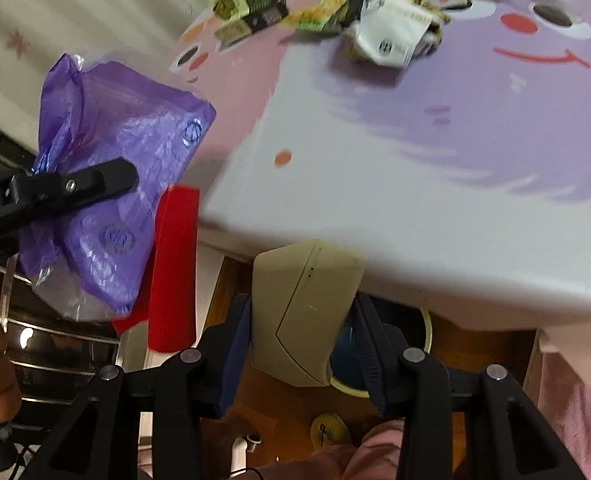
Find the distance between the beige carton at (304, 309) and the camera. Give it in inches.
~4.4 inches
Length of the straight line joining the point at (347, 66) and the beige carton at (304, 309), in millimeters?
~170 millimeters
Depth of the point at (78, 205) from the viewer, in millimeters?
~107 millimeters
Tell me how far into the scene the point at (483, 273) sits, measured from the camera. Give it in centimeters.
~10.7 centimeters
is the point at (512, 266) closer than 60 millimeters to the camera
Nope
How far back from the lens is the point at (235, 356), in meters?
~0.086 meters
